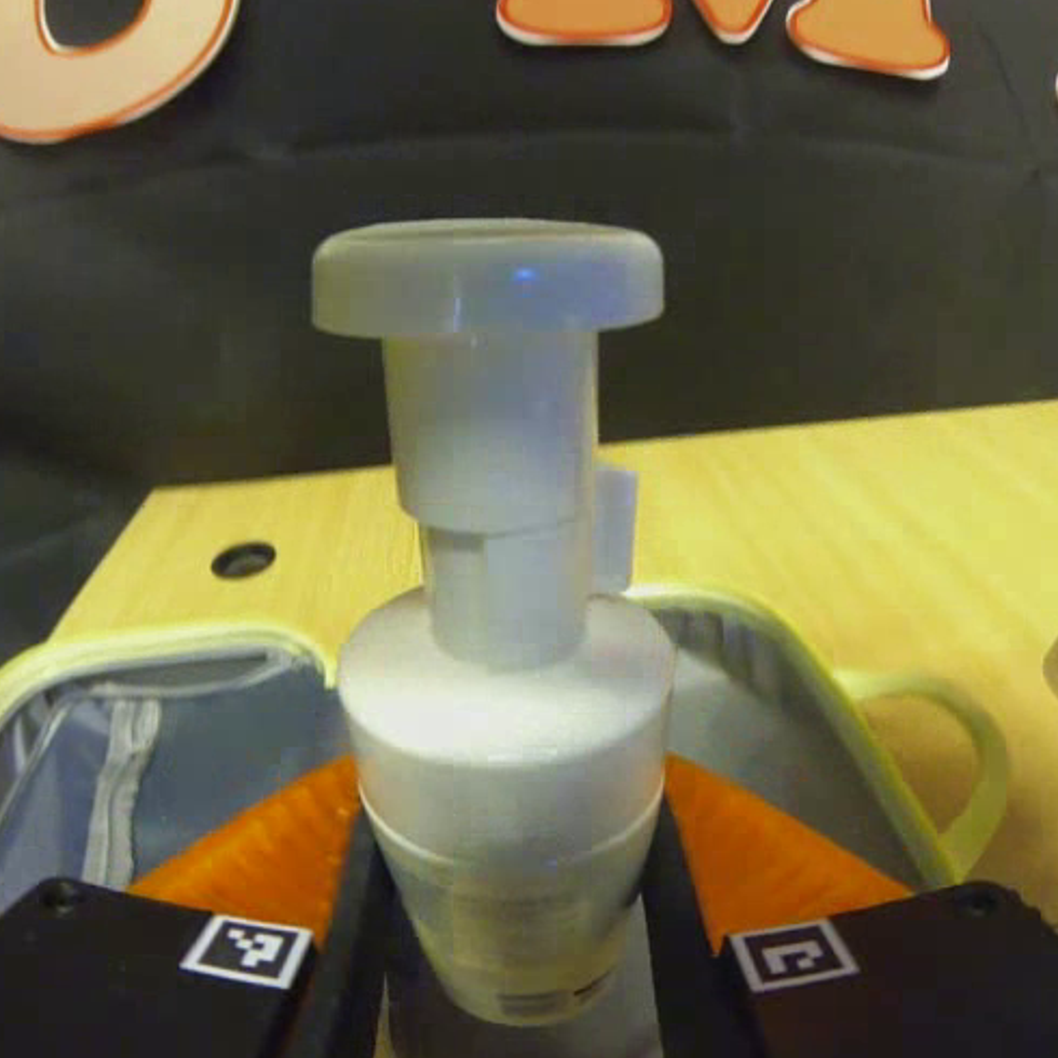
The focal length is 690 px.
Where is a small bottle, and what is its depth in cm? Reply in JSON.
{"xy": [508, 666], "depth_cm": 8.7}
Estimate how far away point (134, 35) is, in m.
0.345
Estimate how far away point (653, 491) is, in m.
0.580
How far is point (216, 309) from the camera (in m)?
0.507
